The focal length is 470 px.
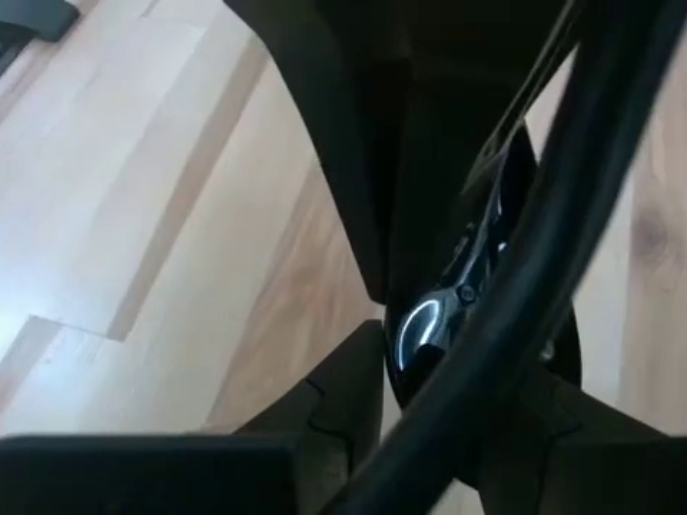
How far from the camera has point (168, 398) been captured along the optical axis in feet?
0.560

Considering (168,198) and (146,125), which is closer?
(168,198)

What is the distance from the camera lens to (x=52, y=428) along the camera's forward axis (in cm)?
17.2

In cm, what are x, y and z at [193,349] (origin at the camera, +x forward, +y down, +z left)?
(17.7, 3.5, 5.6)

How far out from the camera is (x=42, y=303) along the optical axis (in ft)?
0.642

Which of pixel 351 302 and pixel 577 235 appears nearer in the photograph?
pixel 577 235

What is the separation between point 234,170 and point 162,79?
7.7cm

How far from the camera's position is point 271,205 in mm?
201

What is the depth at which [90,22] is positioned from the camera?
276 millimetres

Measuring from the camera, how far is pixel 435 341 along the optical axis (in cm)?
9.3

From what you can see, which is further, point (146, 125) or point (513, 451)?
point (146, 125)

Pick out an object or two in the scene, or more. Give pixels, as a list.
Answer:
- cable (558, 215)

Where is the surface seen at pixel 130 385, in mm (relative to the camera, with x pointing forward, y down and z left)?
(175, 47, 78)

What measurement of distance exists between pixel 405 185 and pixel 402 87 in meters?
0.016

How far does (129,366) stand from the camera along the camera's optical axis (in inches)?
7.01

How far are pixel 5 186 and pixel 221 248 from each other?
0.117 metres

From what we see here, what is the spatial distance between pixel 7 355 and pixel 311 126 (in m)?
0.175

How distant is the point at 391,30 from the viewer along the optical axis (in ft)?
0.238
